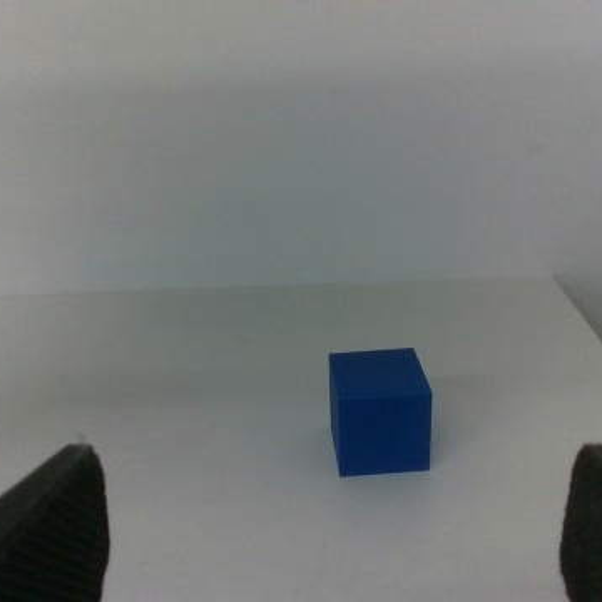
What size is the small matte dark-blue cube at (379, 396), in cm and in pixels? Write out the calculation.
True size ≈ 6.6 cm
Edges: (377, 352), (385, 472)
Size in the image = √((385 - 377)² + (472 - 352)²) = 120 px
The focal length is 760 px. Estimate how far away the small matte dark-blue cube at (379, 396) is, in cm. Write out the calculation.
Depth = focal length × true size / size in the image = 760 × 6.6 / 120 = 41.8 cm
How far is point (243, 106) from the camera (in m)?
0.602
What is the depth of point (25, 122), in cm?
60.7
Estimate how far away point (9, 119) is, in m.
0.606
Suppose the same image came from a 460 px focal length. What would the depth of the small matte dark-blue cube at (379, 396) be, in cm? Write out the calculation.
Depth = focal length × true size / size in the image = 460 × 6.6 / 120 = 25.3 cm
